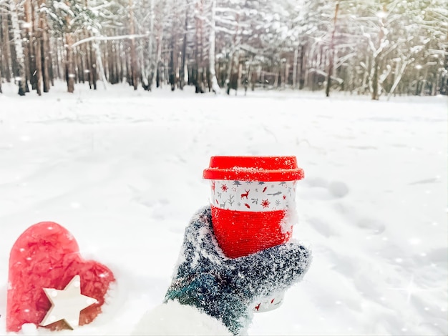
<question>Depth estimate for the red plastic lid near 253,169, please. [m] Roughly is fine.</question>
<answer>The red plastic lid near 253,169 sits about 0.39 m away.</answer>
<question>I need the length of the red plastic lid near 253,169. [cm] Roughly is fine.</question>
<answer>Best guess, 9 cm.</answer>
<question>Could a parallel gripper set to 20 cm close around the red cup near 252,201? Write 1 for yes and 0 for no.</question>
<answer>1</answer>
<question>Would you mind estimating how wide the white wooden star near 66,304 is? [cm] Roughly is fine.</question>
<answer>Maybe 6 cm.</answer>
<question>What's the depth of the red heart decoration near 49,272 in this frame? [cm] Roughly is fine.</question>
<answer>It's roughly 56 cm from the lens.</answer>
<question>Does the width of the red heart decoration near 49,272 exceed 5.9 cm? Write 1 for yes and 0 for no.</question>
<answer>1</answer>
